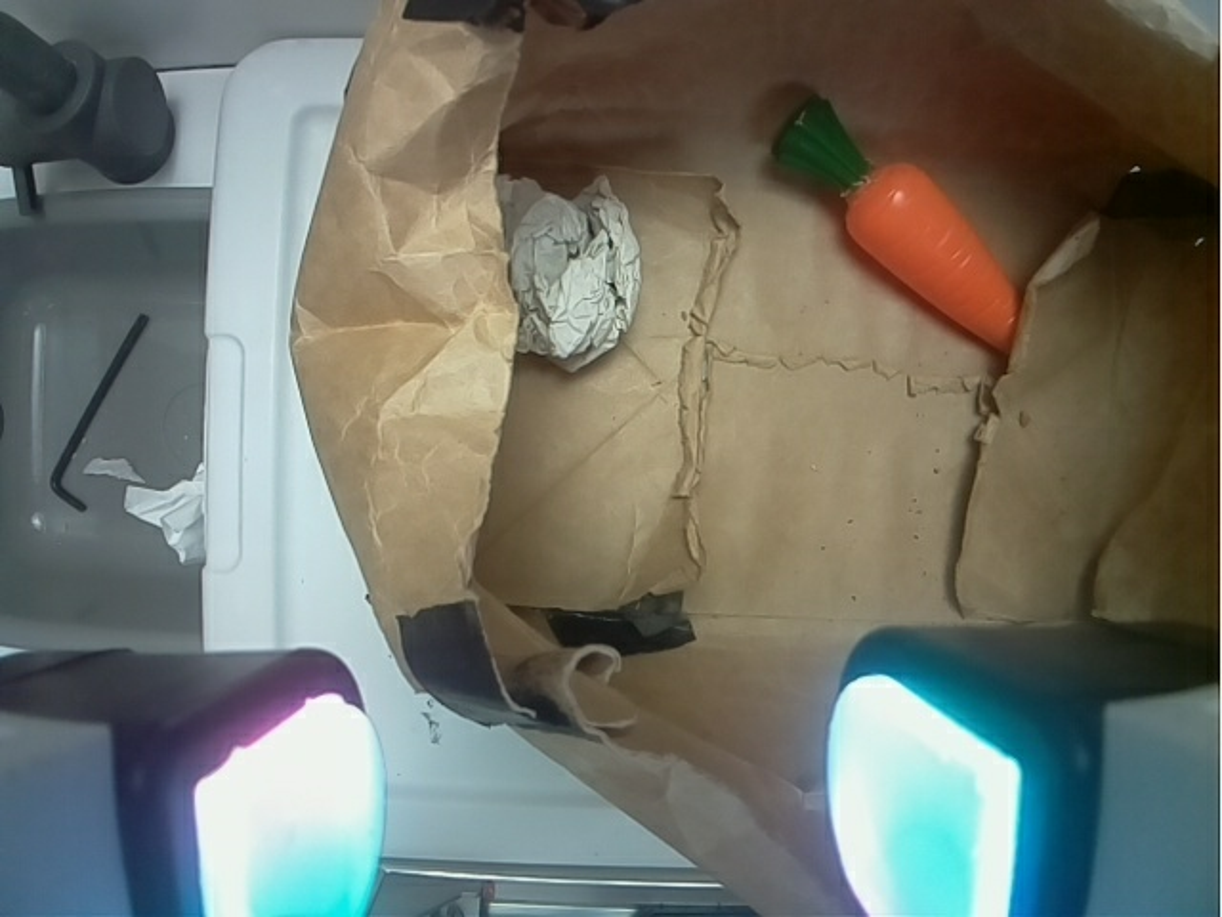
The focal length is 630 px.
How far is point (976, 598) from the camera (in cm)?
22.2
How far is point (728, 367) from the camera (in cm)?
21.7
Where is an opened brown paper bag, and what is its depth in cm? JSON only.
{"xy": [411, 346], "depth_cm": 11.7}
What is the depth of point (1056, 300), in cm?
20.4
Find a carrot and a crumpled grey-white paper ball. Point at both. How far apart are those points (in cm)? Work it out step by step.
Carrot: pixel (930, 237), depth ≈ 19.0 cm
Crumpled grey-white paper ball: pixel (573, 268), depth ≈ 17.9 cm
Offset in the image plane ≈ 11.2 cm
Depth offset = 19.0 − 17.9 = 1.1 cm
Total distance = √(offset in the image plane² + depth offset²) = √(11.2² + 1.1²) = 11.3 cm
